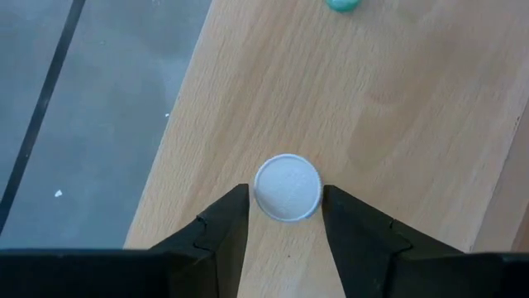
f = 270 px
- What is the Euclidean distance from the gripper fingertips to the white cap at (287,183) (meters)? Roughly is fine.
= 0.01
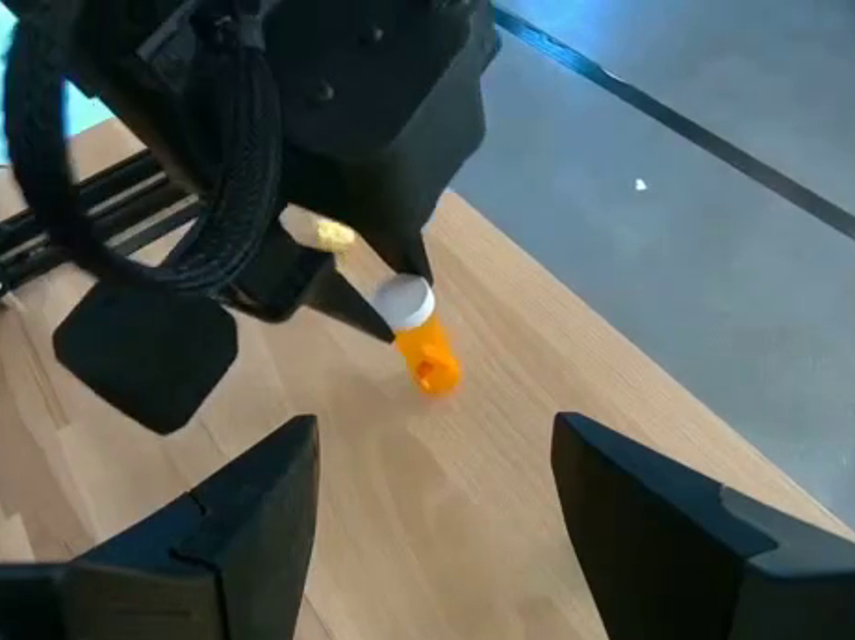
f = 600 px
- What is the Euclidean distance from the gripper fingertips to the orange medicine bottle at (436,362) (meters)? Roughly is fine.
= 0.17
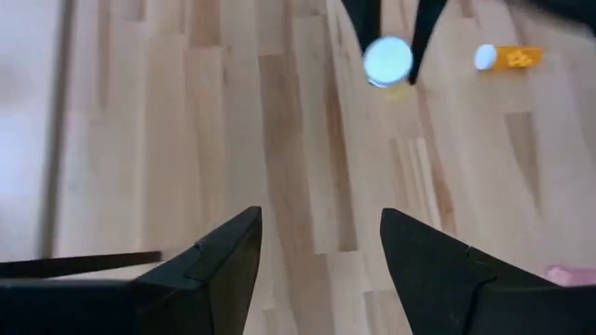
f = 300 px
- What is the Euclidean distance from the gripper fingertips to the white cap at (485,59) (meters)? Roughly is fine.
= 0.34
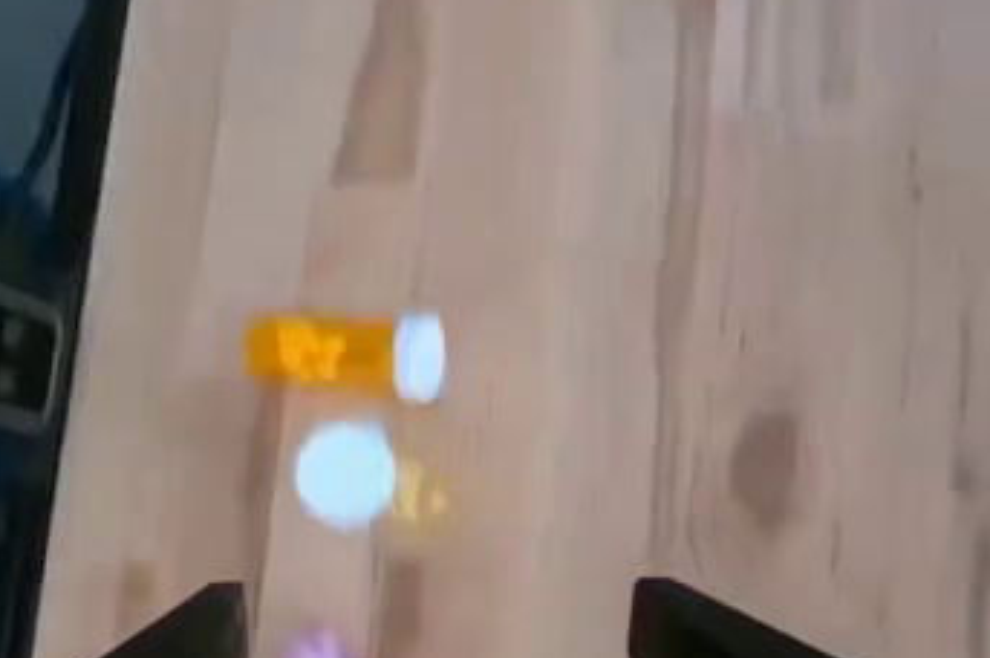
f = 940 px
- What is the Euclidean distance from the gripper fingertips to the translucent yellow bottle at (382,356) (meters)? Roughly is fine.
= 0.20
